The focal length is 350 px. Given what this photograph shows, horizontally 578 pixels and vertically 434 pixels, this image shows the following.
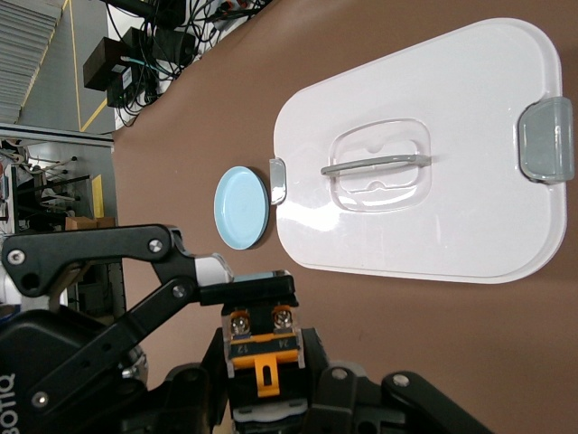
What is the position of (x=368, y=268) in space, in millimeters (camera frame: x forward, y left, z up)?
(393, -87, -56)

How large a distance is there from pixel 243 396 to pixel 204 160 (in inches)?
32.45

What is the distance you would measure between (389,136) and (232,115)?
518 millimetres

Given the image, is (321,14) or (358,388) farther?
(321,14)

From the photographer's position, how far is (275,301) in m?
0.132

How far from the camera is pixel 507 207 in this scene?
29.6 centimetres

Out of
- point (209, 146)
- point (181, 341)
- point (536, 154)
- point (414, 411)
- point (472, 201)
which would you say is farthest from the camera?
point (181, 341)

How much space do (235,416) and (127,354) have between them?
0.058m

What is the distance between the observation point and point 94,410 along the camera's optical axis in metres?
0.099

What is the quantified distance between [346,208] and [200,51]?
710 millimetres

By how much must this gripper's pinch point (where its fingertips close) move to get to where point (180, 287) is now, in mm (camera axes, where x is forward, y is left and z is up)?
(-20, 35, 32)

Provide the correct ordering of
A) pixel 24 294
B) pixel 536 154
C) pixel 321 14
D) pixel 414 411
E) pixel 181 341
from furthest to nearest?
pixel 181 341, pixel 321 14, pixel 536 154, pixel 24 294, pixel 414 411

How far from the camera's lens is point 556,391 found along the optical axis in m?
0.397

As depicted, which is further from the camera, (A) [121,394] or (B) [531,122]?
(B) [531,122]

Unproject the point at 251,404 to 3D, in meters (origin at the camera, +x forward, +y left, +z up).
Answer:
(0.120, 0.014, -0.064)

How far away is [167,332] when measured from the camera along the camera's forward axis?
1.056m

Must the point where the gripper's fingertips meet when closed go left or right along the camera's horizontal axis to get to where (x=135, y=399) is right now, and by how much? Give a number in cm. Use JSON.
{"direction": "left", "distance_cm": 3.6}

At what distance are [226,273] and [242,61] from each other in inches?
29.23

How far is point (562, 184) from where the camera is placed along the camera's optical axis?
27.7cm

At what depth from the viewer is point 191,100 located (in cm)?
93.0

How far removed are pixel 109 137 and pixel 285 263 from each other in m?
1.001

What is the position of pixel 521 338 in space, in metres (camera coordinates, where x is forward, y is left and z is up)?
(0.422, -0.281, -0.146)

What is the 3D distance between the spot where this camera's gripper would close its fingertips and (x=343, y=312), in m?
0.458

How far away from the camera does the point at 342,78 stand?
412 mm

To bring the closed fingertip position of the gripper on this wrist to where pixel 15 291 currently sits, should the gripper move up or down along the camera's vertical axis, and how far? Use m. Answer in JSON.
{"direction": "up", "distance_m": 0.029}

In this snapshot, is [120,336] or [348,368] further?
[120,336]

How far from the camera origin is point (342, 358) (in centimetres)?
60.3
